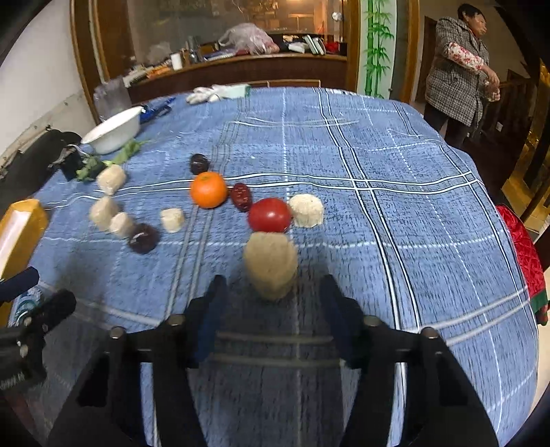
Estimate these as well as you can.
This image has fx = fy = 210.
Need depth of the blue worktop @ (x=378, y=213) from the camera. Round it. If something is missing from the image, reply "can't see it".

17 cm.

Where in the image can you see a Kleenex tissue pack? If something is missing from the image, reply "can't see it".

can't see it

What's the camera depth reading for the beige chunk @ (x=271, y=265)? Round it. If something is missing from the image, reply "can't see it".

11 cm.

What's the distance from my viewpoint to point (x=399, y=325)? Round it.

10 cm.

